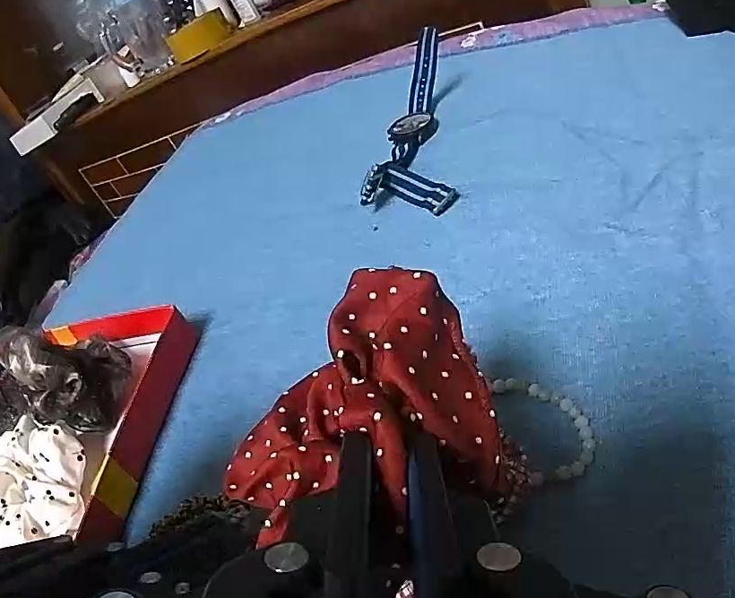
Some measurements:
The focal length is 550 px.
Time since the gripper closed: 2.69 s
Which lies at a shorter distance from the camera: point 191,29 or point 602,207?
point 602,207
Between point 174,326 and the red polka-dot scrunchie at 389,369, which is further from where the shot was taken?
point 174,326
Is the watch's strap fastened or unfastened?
Unfastened
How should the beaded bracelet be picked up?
Gently, without pulling the beads
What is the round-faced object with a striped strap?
A wristwatch
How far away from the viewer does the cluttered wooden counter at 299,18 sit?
72.8 cm
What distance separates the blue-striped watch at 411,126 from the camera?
43.6 cm
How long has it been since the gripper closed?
2.69 s
